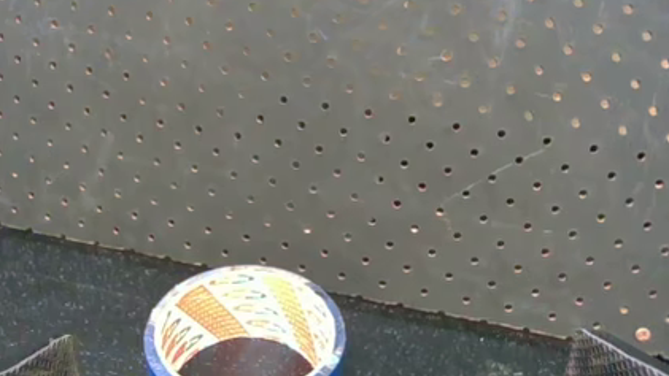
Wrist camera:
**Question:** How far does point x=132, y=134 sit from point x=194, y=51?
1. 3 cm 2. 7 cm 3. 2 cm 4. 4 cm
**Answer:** 2.

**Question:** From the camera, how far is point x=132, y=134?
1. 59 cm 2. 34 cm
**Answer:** 2.

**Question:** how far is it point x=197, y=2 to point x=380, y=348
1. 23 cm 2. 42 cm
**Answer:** 1.

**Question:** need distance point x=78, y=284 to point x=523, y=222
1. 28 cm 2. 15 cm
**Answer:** 1.

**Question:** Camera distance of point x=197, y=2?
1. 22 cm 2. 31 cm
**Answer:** 2.

